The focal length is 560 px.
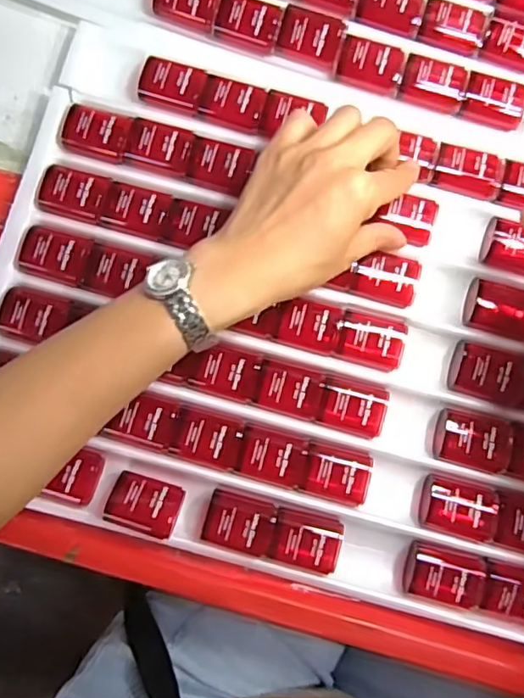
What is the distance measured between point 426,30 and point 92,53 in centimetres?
22.2

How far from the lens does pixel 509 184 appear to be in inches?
13.40

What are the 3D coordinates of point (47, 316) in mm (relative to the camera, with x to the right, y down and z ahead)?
(-131, -21, 345)

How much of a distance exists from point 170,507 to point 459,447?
0.577ft

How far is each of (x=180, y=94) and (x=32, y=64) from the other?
110 millimetres

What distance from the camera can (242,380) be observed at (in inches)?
13.43

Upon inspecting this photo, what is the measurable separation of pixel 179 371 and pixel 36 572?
0.603 m

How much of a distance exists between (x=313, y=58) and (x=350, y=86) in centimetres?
3.1

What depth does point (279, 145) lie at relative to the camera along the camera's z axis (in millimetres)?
300

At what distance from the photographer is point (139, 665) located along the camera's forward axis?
1.348 ft

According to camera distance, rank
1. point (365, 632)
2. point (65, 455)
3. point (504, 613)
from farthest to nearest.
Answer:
point (365, 632)
point (504, 613)
point (65, 455)

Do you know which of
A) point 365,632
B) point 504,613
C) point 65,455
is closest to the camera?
point 65,455

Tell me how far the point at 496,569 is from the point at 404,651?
85mm

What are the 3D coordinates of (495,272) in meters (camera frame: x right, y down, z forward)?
(0.153, -0.051, 0.356)

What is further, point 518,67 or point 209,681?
point 209,681

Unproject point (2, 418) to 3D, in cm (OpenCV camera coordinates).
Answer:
(-11.2, 2.9, 25.0)

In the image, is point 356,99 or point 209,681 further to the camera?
point 209,681

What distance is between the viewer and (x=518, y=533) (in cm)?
33.4

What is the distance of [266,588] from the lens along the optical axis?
1.176ft

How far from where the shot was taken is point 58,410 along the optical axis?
0.262 m

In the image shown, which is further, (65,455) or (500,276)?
(500,276)

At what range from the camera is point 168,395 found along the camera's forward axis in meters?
0.343

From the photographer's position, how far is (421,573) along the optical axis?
335mm
